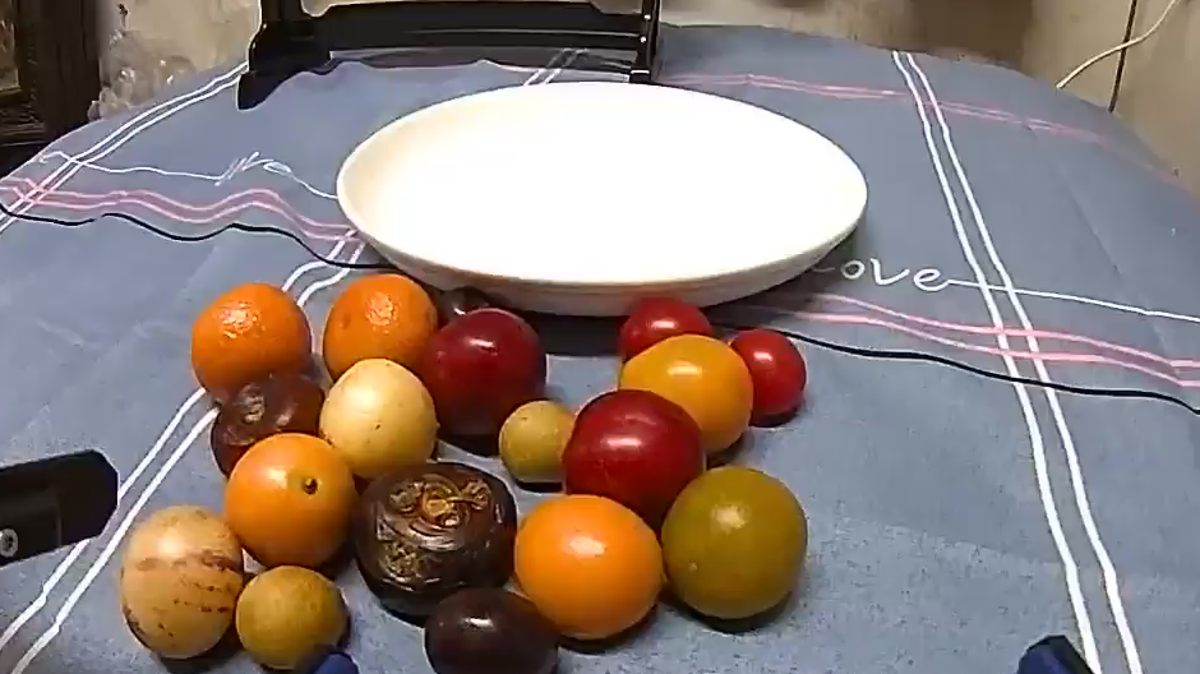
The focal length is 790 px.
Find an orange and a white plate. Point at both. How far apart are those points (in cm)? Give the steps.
Orange: pixel (591, 567), depth ≈ 18.2 cm
White plate: pixel (577, 198), depth ≈ 39.1 cm
Difference across the image ≈ 15.4 cm
Depth difference = 39.1 − 18.2 = 20.9 cm
Distance = √(difference across the image² + depth difference²) = √(15.4² + 20.9²) = 26.0 cm
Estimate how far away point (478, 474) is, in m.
0.21
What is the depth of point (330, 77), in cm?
56.5
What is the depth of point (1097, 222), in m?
0.42
